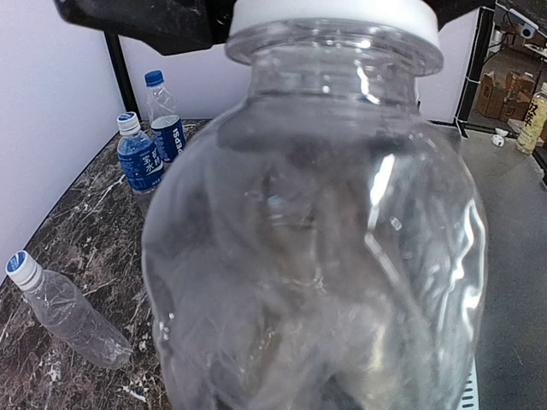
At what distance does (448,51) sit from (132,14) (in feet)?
2.69

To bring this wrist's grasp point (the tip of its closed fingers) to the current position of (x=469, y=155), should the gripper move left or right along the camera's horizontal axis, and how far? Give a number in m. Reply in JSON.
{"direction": "right", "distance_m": 0.506}

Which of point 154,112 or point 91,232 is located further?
point 91,232

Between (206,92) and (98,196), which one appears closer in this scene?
(98,196)

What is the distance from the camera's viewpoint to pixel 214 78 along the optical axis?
0.77 meters

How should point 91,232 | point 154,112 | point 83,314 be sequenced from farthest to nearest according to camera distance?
point 91,232, point 154,112, point 83,314

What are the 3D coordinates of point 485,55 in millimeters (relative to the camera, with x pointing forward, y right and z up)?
(533, 562, 387)

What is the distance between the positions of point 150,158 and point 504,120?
11.335 feet

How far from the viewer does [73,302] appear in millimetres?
238

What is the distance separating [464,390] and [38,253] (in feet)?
2.50

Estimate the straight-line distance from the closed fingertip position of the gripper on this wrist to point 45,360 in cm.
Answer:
44.7

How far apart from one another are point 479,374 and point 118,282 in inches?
21.82

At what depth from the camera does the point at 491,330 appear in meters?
0.31

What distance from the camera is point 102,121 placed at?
29.48 inches

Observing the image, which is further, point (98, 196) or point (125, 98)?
point (125, 98)

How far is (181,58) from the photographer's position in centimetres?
74.0

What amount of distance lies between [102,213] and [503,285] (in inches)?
29.90

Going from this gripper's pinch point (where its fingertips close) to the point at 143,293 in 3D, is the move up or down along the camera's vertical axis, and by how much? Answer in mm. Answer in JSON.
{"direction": "down", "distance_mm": 79}

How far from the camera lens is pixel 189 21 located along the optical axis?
65mm

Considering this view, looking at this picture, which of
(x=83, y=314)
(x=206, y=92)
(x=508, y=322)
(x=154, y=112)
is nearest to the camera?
(x=83, y=314)

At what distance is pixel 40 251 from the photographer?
0.47 meters

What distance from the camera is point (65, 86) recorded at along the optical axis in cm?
57.9

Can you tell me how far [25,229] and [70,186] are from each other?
17.2 cm

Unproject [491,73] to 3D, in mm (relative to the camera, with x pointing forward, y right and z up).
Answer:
(2289, 2438, 1431)

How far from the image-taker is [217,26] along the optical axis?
0.288 feet

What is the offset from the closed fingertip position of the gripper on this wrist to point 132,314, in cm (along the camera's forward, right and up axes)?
(29.0, -20.1, -10.6)

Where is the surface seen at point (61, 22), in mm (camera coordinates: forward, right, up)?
(506, -511, 458)
